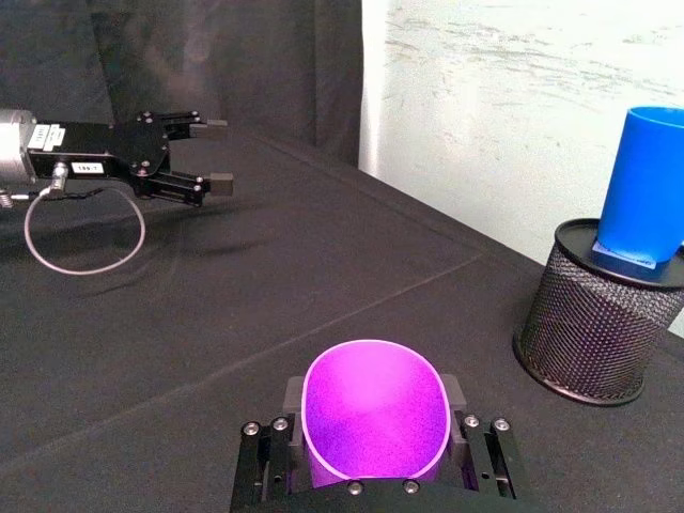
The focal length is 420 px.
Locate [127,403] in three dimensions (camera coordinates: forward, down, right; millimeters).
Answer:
(265, 93, -136)

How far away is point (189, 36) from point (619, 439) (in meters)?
0.813

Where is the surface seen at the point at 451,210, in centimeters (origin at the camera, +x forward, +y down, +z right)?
(88.6, -9.9, 23.2)

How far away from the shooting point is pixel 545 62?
636 mm

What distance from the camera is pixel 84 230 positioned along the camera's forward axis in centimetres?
44.8

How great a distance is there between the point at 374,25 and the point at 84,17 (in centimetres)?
57.5

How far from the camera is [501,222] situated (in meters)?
0.787

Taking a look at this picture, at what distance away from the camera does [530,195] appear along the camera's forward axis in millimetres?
718

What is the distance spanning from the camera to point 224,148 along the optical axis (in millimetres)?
711

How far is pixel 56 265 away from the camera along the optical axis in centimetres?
39.1

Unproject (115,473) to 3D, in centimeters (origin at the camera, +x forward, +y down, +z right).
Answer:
(22.7, 11.8, -12.3)

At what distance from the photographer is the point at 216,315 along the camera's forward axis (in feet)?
1.122

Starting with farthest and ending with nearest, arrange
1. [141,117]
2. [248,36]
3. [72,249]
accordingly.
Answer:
[248,36] → [72,249] → [141,117]

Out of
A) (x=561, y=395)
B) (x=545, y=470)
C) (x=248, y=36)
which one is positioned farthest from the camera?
(x=248, y=36)

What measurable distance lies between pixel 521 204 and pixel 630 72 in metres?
0.252

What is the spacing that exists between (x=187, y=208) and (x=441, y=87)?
1.862ft

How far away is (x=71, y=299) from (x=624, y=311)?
40.6cm

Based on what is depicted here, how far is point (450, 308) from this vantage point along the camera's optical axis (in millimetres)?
364

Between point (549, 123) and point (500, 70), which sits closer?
point (549, 123)

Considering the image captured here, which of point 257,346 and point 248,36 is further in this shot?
point 248,36

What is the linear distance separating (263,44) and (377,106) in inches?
12.81

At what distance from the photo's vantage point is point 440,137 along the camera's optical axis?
860mm

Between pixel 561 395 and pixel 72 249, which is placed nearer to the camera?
pixel 561 395
